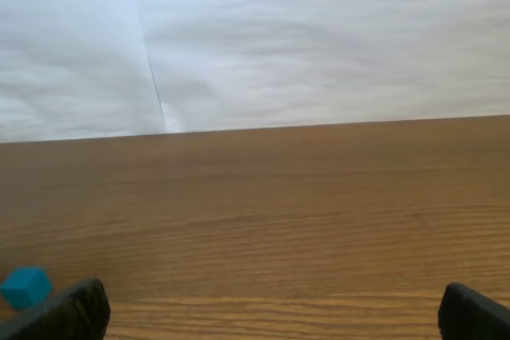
Operator: Compared with the jaws, is the flat-topped blue cube on the left or the right?
Robot: Left.
Operator: Along the gripper's forward direction, how far do the fingertips have left to the flat-topped blue cube, in centimeters?
Robot: 12.9cm.
